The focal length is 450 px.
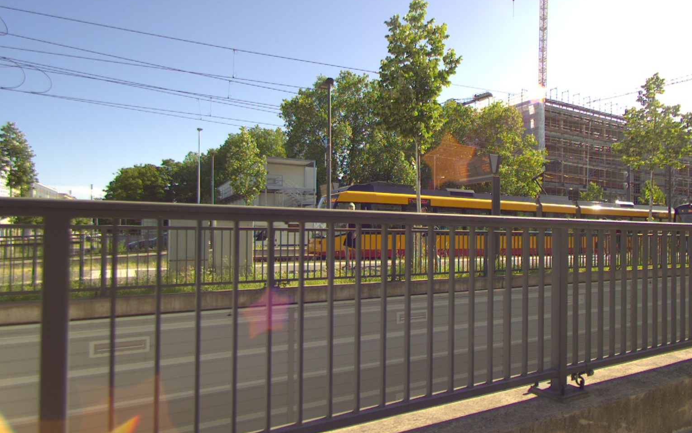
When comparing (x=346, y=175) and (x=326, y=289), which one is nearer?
(x=326, y=289)

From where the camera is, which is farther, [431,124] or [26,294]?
[431,124]

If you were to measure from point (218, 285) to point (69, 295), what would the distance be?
201 centimetres

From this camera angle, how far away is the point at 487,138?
51.6 m

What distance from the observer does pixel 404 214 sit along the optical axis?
1.92 meters

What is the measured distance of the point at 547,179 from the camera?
64.7 metres

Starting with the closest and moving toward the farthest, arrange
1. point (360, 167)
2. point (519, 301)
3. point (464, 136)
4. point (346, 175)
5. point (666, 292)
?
point (666, 292) → point (519, 301) → point (464, 136) → point (360, 167) → point (346, 175)

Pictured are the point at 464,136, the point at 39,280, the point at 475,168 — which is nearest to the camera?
the point at 39,280

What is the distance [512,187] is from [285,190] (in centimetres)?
2306

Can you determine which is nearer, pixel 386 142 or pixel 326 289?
pixel 326 289

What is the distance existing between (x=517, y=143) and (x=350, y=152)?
21252mm

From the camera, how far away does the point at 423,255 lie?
7.05ft

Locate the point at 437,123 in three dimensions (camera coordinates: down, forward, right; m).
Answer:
(-2.25, 11.10, 2.30)

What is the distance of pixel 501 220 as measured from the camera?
2371mm

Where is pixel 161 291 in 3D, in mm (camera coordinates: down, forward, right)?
(1065, 6762, -2694)

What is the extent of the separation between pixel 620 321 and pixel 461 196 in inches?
418

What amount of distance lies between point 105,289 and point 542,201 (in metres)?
22.6

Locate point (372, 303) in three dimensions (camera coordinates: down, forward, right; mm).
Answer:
(1567, 8341, 510)

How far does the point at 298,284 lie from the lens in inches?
309

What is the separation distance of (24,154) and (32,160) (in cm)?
41

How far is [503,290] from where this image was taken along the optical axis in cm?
981

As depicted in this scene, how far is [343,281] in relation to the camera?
26.9 feet

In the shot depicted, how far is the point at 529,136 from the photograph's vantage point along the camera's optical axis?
62.7m
